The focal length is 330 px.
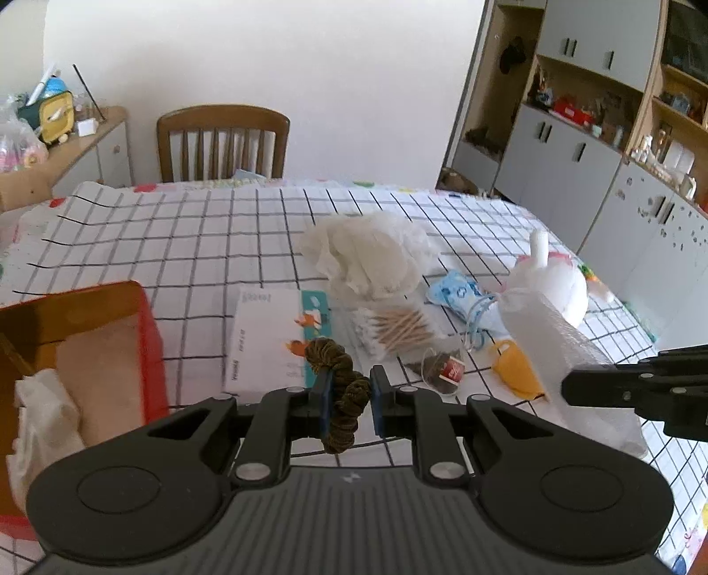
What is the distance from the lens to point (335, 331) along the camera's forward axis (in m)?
0.304

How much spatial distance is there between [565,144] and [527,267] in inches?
85.49

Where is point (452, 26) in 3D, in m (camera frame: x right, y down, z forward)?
(0.392, -1.036, 0.920)

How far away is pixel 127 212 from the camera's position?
39.5 centimetres

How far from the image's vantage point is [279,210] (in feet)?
1.495

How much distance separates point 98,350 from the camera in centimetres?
21.9

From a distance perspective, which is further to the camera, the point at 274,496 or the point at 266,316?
the point at 266,316

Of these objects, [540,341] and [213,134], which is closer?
[540,341]

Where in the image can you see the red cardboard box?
(151, 336)

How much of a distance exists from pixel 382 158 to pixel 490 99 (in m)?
2.175

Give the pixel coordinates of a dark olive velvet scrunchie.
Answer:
(340, 400)

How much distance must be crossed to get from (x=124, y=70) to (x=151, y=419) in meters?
1.156

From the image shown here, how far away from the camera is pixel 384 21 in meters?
0.866

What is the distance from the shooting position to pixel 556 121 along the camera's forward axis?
1788 millimetres

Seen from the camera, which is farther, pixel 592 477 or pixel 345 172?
pixel 345 172

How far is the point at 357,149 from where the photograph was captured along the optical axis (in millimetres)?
1209

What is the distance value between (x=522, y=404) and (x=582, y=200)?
2.145 m

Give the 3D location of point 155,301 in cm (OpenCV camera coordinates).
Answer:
(-19.6, 0.7, 29.2)

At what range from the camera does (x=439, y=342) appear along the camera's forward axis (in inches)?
11.42
